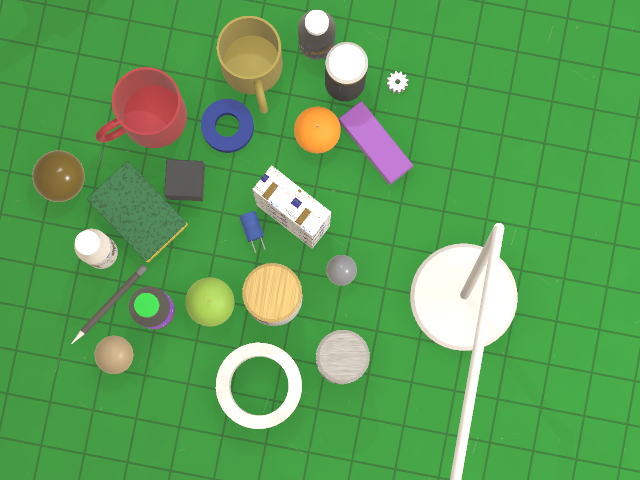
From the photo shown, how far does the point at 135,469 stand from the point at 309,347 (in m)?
0.274

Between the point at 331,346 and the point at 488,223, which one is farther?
the point at 488,223

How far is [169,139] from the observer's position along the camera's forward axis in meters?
2.185

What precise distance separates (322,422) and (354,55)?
0.476 meters

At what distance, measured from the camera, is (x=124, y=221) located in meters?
2.181

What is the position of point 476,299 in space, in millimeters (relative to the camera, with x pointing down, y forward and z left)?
(77, 2183, -203)

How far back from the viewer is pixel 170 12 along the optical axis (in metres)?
2.235

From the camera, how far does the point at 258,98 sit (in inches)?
84.07

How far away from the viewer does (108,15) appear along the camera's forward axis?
2234mm

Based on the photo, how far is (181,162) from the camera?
2168 mm

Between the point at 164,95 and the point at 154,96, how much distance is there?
1.3 cm

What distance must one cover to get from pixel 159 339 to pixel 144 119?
0.290 metres

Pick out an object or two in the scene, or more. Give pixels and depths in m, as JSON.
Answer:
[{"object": "pen", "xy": [110, 302], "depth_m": 2.189}, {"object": "bottle", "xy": [316, 34], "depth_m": 2.117}]

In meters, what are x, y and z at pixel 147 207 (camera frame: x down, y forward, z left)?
(-0.042, 2.183, 0.223)

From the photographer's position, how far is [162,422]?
2184 millimetres

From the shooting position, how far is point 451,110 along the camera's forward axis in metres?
2.224

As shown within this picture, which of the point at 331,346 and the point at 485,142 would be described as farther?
the point at 485,142

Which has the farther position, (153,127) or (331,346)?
(153,127)
